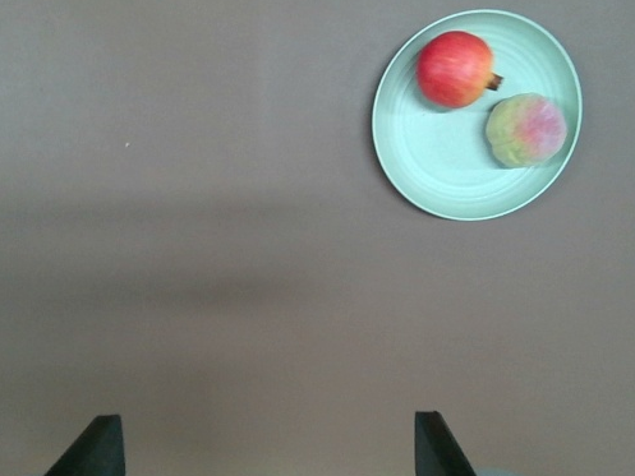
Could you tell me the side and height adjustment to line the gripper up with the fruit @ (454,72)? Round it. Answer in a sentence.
Aligning the claw with the fruit @ (454,72) in the tool frame takes 16 centimetres to the right and 19 centimetres up.
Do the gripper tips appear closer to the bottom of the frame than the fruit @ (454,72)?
Yes.
